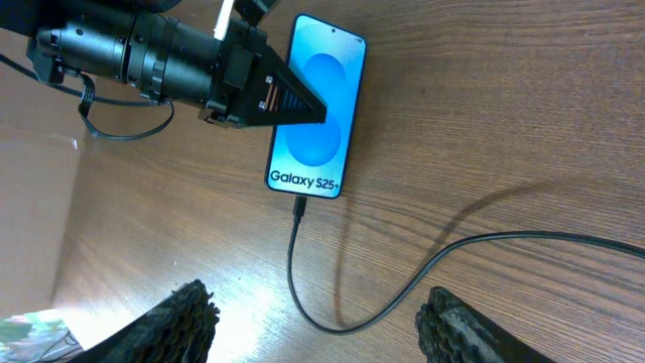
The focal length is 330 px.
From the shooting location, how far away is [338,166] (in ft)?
1.024

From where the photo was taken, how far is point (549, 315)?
8.47 inches

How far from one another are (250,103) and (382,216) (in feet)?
0.490

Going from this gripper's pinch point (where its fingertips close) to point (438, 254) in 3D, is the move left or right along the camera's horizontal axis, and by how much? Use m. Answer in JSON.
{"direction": "right", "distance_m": 0.095}

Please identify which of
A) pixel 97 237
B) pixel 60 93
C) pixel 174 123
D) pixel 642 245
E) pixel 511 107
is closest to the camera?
pixel 642 245

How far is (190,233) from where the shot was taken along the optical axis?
46.5cm

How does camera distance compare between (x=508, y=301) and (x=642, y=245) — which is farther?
(x=508, y=301)

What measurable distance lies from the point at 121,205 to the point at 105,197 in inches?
3.10

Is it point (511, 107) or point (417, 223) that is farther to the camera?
point (417, 223)

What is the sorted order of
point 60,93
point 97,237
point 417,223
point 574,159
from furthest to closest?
point 60,93
point 97,237
point 417,223
point 574,159

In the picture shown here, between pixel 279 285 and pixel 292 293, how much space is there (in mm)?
22

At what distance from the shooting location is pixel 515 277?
229 millimetres

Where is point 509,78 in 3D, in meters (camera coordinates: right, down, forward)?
(0.145, -0.078, 0.248)

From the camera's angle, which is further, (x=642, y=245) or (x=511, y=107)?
(x=511, y=107)

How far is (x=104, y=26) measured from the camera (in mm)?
205

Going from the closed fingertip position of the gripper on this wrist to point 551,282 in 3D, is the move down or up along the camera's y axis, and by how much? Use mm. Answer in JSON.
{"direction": "down", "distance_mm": 34}

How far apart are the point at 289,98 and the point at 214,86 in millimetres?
67

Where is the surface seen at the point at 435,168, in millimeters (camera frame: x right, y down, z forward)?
(97, -10, 272)

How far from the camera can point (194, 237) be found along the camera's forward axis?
0.459 m

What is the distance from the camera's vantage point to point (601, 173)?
0.209 m

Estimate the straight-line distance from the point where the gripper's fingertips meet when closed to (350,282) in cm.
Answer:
22.1

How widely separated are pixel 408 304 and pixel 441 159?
0.403ft

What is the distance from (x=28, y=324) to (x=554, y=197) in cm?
279.0

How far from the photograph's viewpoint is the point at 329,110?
30.3 centimetres

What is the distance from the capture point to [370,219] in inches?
11.87

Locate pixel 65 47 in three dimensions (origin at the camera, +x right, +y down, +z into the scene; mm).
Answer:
(-160, -83, 204)

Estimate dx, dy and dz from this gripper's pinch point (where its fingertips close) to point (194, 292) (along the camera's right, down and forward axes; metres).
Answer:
(-0.033, -0.006, -0.010)
